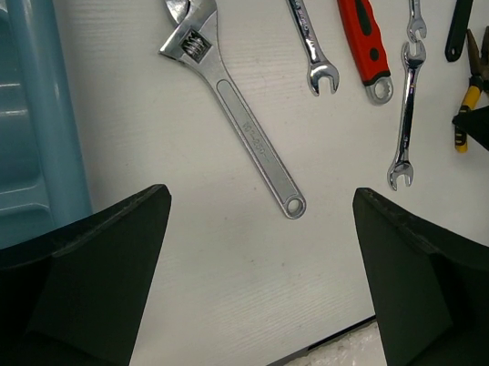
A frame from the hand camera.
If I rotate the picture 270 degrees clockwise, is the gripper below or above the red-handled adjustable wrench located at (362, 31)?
below
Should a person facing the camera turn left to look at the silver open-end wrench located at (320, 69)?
yes
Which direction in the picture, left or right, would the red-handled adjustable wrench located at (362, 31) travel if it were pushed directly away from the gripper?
right
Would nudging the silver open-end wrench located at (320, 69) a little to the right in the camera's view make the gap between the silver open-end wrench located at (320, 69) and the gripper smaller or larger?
larger
